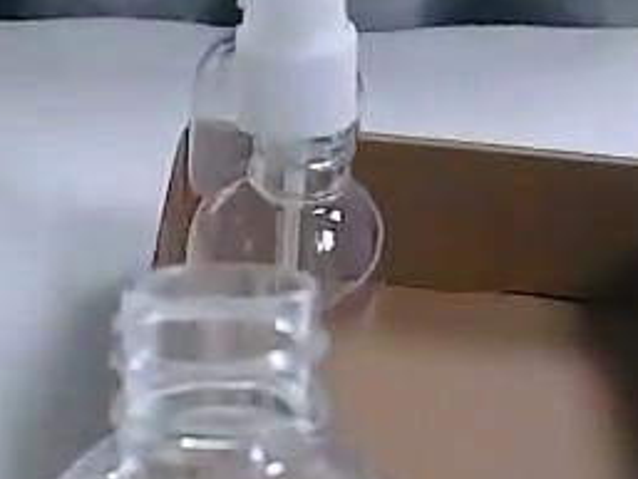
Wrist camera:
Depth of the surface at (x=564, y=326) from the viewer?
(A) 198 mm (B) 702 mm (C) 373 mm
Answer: C
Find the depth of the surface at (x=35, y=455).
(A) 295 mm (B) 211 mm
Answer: A
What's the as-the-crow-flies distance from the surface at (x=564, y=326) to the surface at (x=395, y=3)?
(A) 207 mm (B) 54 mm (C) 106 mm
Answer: A
